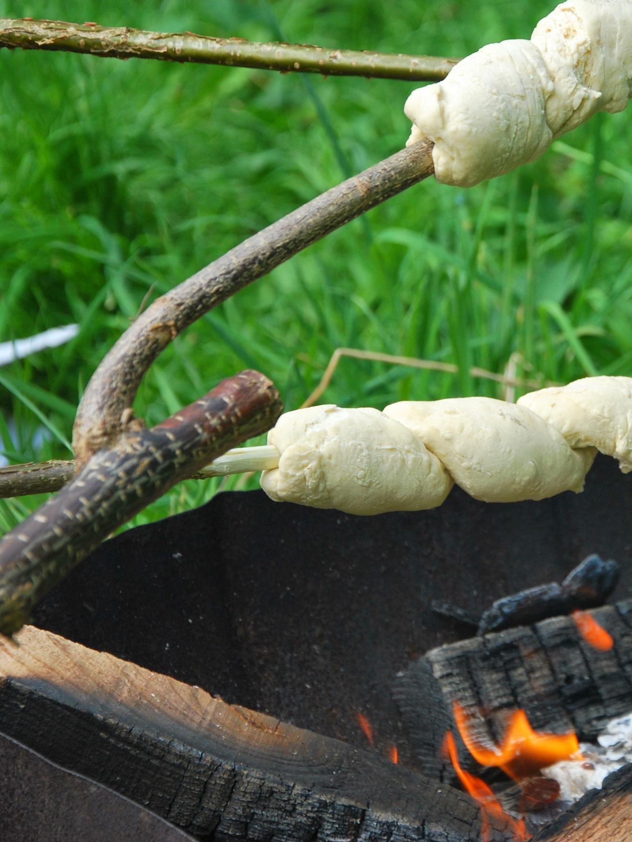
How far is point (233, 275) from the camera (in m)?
1.335
